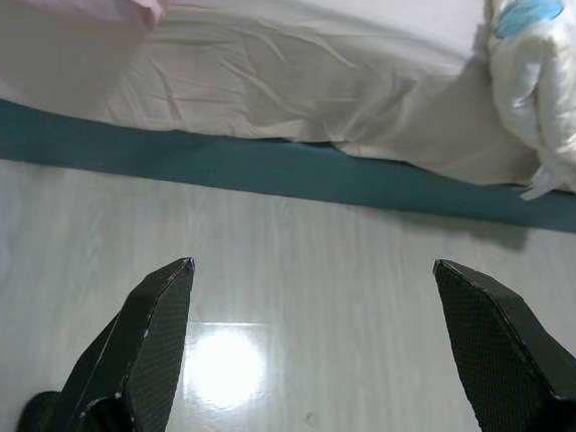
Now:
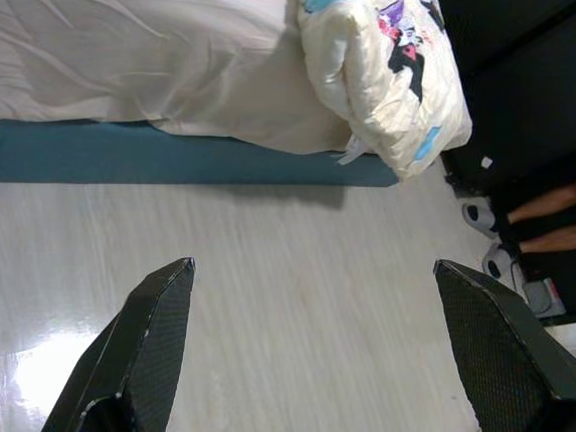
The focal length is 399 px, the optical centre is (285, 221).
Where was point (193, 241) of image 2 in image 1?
[357, 259]
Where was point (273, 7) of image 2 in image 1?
[462, 36]
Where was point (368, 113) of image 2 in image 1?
[562, 140]
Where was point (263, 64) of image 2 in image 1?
[446, 91]
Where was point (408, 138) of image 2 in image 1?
out of view
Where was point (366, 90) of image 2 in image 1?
[561, 115]
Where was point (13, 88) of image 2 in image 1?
[235, 111]
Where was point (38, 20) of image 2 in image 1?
[262, 58]
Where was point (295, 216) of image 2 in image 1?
[464, 251]
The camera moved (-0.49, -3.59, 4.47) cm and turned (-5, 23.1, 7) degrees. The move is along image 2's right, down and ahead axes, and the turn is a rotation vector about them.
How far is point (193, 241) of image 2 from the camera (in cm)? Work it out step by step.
Same point in image 1: (357, 259)
Lens distortion: small
Without the rotation = (357, 259) rotated by (5, -23.1, -7) degrees = (196, 225)
Disparity in y = 225 - 241 = -16 px
Pixels from centre = 225 - 221 = 4 px
Depth = (focal length × move down - pixels from centre × move ahead) / disparity = (399 × (-3.59) - 4 × 4.47) / (-16) = (-1432.41 - 17.88) / (-16) = -1450.29 / (-16) = 90.6 cm
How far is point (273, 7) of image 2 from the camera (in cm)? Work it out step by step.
Same point in image 1: (462, 36)
Lens distortion: small
Without the rotation = (462, 36) rotated by (5, -23.1, -7) degrees = (270, -2)
Disparity in y = -2 - 7 = -9 px, too small to triangulate
Depth by eye ≈ 54.8 cm
